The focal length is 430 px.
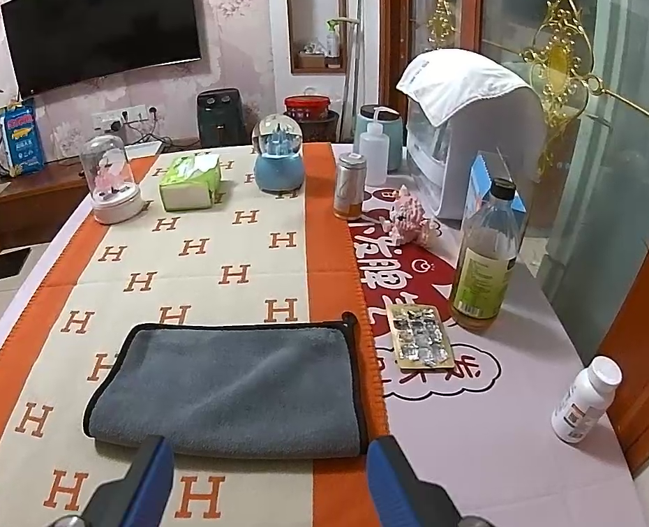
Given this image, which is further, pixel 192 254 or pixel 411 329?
pixel 192 254

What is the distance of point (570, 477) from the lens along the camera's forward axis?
0.37 metres

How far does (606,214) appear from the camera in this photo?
0.66 metres

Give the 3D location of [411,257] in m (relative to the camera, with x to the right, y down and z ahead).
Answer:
(0.140, -0.012, 0.683)

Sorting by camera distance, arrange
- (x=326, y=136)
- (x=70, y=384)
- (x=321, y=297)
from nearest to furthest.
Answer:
1. (x=70, y=384)
2. (x=321, y=297)
3. (x=326, y=136)

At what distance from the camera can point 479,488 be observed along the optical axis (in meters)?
0.36

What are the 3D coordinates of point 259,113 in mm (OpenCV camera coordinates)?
(-330, -823, 2205)

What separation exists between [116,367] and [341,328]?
278mm

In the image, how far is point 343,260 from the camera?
2.178ft

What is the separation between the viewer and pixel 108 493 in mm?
79

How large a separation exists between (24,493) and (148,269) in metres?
0.40

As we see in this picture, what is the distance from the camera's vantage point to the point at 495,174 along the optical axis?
1.729ft

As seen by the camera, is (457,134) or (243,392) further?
(457,134)

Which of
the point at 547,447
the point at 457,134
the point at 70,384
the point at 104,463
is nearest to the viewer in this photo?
the point at 104,463

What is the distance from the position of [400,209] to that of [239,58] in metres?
1.77

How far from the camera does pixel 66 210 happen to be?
1.99m

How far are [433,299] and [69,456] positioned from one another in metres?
0.51

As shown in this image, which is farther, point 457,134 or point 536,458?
point 457,134

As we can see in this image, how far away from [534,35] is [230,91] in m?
1.68

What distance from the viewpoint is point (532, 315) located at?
58.2 cm

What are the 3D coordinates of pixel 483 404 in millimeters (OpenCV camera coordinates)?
(187, 154, 450)

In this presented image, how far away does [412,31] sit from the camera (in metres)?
1.40

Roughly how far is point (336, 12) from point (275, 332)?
198.0cm
